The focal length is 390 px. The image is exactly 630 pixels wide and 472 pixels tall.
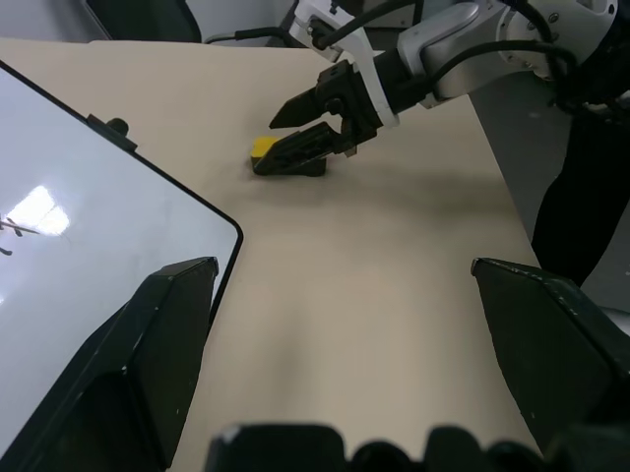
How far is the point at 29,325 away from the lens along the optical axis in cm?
17.3

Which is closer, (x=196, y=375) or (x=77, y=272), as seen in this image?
(x=196, y=375)

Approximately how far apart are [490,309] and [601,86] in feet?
0.87

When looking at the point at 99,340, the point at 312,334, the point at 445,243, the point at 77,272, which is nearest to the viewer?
the point at 99,340

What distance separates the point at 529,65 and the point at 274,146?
0.693 ft

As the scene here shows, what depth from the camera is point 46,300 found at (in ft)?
0.60

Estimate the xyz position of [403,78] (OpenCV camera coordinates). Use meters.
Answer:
(0.067, -0.123, 0.296)

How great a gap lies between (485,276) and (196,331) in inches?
2.83

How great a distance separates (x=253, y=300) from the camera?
27.0 centimetres

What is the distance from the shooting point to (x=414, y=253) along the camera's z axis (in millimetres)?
302

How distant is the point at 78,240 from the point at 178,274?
162mm

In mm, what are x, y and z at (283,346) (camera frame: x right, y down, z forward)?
(-20, 68, 244)

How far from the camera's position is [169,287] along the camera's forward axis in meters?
0.07

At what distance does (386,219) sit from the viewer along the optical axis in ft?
1.08

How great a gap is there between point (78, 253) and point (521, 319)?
0.683ft

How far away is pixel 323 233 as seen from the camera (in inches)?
12.57

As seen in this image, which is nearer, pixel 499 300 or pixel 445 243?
pixel 499 300

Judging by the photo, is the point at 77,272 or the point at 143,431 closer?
the point at 143,431

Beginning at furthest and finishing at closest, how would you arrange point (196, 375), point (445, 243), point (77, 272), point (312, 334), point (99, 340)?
point (445, 243) > point (312, 334) > point (77, 272) > point (196, 375) > point (99, 340)

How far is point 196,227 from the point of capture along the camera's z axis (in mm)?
267

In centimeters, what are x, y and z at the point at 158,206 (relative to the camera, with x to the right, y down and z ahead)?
(-10.2, -2.1, 25.5)

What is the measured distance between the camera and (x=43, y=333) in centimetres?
17.6

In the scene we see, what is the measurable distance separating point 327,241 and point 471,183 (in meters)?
0.16
